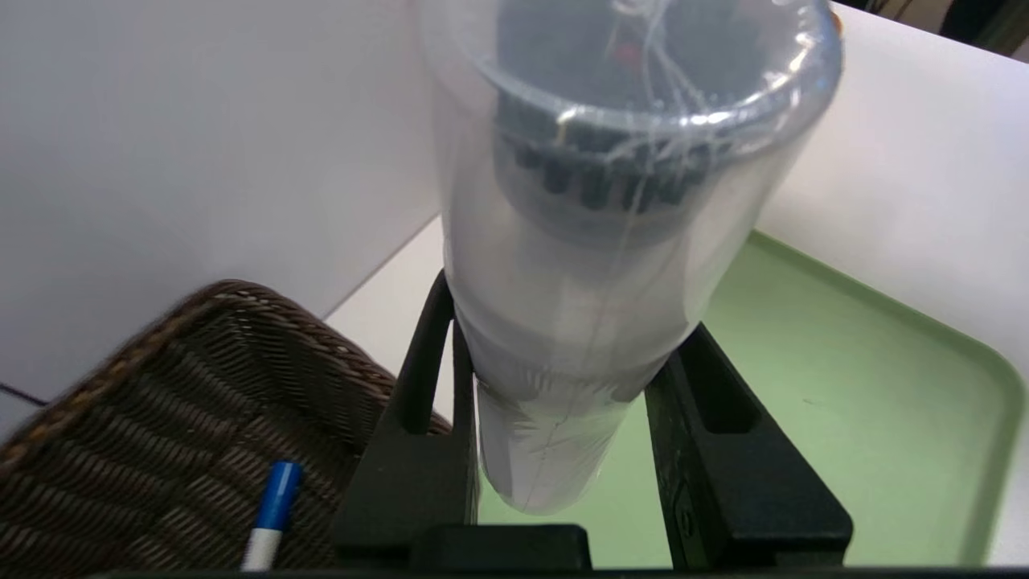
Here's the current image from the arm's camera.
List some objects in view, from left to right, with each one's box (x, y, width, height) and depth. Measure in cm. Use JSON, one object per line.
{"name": "brown wicker basket", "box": [0, 281, 394, 296], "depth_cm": 30.7}
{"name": "blue and white marker", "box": [241, 462, 60, 109], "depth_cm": 29.6}
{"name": "green tray", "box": [480, 234, 545, 334], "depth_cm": 34.4}

